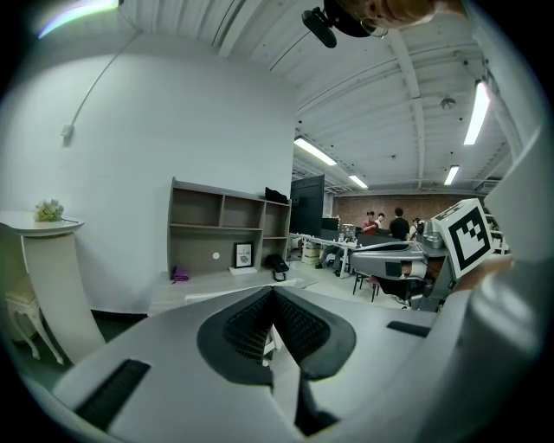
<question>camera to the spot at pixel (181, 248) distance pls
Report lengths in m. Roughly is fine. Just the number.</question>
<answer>0.8</answer>
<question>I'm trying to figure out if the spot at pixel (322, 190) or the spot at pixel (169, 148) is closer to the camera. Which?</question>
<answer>spot at pixel (169, 148)</answer>
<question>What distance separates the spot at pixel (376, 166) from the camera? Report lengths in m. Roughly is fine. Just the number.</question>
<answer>3.0</answer>
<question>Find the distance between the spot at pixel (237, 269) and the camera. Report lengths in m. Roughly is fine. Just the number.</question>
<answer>1.0</answer>
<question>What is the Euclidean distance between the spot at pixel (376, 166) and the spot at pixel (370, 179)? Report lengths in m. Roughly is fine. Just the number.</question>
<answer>1.2</answer>
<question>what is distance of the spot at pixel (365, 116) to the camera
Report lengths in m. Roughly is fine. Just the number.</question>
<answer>1.5</answer>
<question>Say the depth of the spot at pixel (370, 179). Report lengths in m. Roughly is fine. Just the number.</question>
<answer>4.0</answer>
